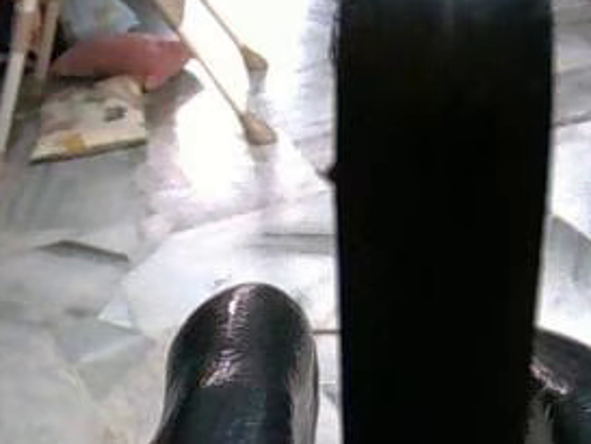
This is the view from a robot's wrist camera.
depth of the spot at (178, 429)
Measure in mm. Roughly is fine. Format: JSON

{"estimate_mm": 70}

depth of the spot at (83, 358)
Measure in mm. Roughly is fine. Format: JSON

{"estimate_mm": 1383}

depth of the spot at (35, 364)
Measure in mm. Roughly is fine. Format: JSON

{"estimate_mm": 1381}

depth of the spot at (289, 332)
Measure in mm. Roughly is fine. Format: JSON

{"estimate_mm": 86}

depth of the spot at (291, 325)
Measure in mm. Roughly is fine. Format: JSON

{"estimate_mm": 88}

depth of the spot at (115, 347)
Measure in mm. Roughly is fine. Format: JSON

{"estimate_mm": 1396}

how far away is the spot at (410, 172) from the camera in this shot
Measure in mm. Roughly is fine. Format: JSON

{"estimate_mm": 53}

